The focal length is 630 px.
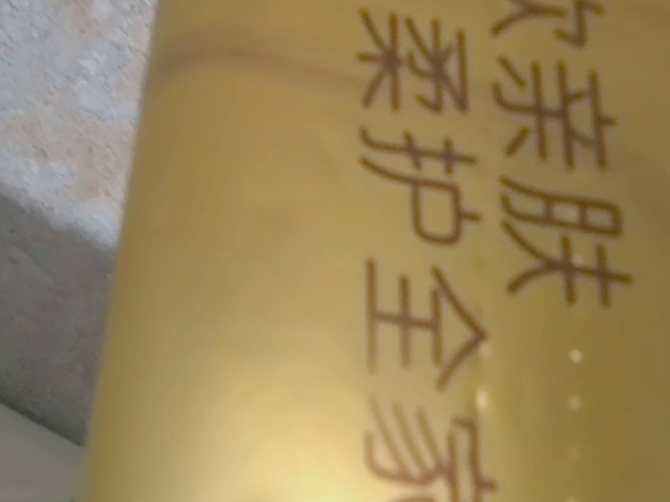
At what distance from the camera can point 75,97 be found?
170mm

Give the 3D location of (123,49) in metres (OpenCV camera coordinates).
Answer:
(-0.047, -0.045, 0.169)

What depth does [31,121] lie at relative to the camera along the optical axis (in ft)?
0.567

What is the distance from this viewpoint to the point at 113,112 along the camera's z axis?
166mm

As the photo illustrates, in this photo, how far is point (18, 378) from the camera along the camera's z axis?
6.24 inches

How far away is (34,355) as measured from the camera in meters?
0.159

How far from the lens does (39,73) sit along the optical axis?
17.5 cm

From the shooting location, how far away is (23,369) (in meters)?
0.159

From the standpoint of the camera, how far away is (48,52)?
0.577 ft

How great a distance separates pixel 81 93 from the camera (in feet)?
0.558
